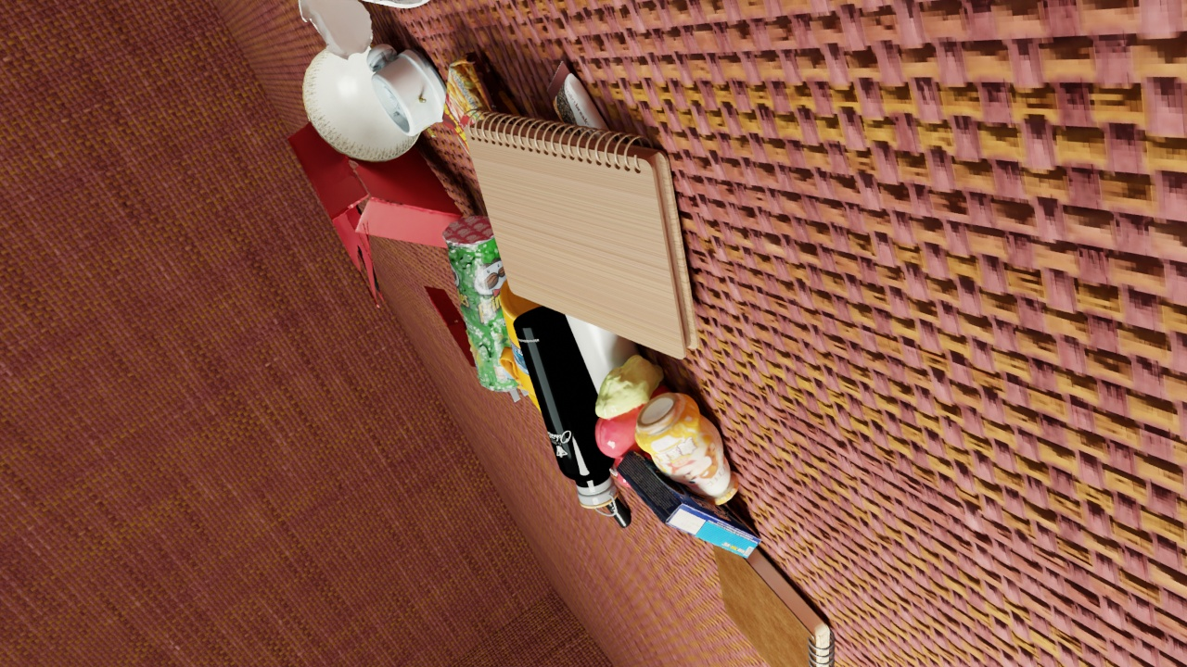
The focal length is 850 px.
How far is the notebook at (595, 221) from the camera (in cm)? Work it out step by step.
Edges: (475, 119), (695, 348)
Real size across the view ~ 24.5 cm
Size in the image = sqrt((695 - 475)**2 + (348 - 119)**2) = 318 px
Distance from the camera = focal length * real size / size in the image = 850 * 24.5 / 318 = 65.5 cm
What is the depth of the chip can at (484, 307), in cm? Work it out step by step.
Edges: (475, 215), (515, 399)
Real size across the view ~ 23.4 cm
Size in the image = sqrt((515 - 475)**2 + (399 - 215)**2) = 188 px
Distance from the camera = focal length * real size / size in the image = 850 * 23.4 / 188 = 105.8 cm
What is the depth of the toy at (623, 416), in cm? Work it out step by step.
Edges: (659, 367), (613, 468)
Real size across the view ~ 10.4 cm
Size in the image = sqrt((659 - 613)**2 + (468 - 367)**2) = 111 px
Distance from the camera = focal length * real size / size in the image = 850 * 10.4 / 111 = 79.6 cm
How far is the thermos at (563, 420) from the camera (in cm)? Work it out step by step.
Edges: (537, 307), (602, 507)
Real size across the view ~ 21.4 cm
Size in the image = sqrt((602 - 537)**2 + (507 - 307)**2) = 210 px
Distance from the camera = focal length * real size / size in the image = 850 * 21.4 / 210 = 86.6 cm
